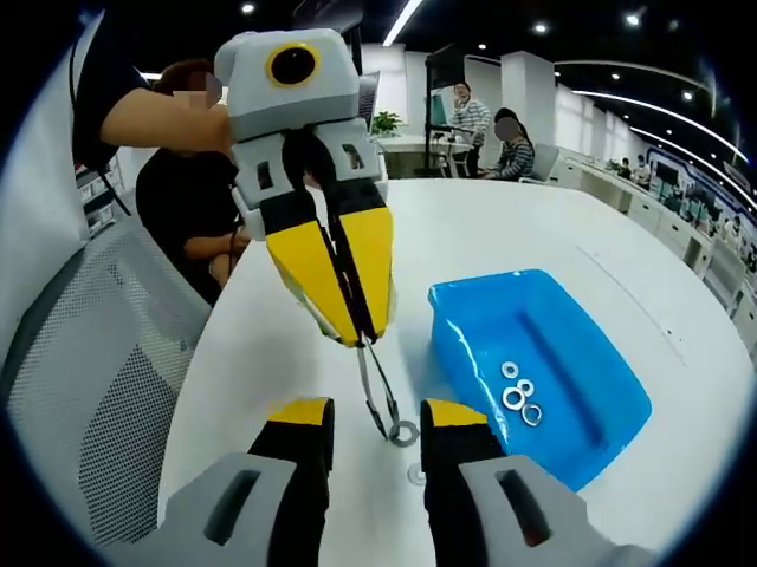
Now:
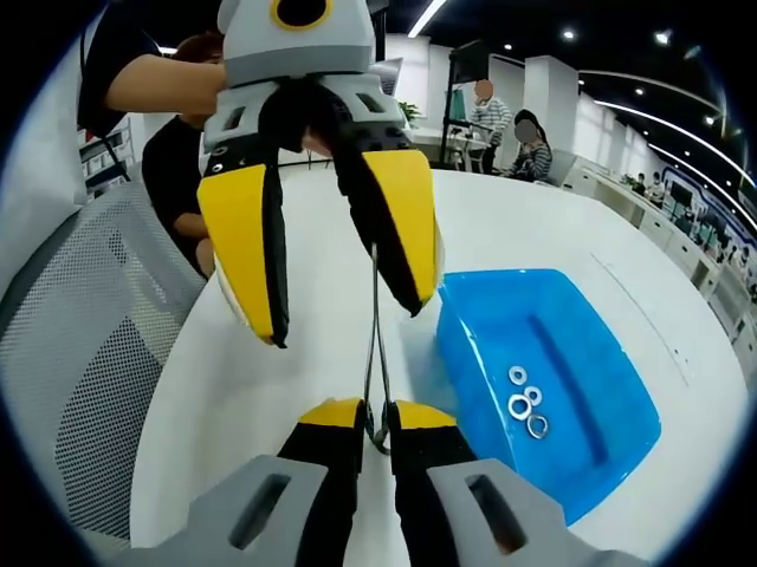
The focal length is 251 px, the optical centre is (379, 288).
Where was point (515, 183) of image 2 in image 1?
[499, 185]
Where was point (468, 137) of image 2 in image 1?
[451, 141]
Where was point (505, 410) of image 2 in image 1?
[500, 402]
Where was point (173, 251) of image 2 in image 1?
[178, 279]
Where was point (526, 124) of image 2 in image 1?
[507, 122]
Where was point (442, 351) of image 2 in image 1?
[438, 353]
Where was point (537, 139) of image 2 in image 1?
[518, 136]
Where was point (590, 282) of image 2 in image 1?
[578, 275]
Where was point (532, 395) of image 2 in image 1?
[525, 386]
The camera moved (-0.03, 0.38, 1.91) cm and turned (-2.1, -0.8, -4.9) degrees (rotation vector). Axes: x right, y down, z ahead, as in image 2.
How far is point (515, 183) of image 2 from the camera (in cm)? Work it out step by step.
Same point in image 1: (499, 185)
Lens distortion: too large to triangulate
Estimated depth ≈ 62.7 cm
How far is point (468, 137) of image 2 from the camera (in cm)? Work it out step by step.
Same point in image 1: (451, 141)
Lens distortion: too large to triangulate
Estimated depth ≈ 183.2 cm
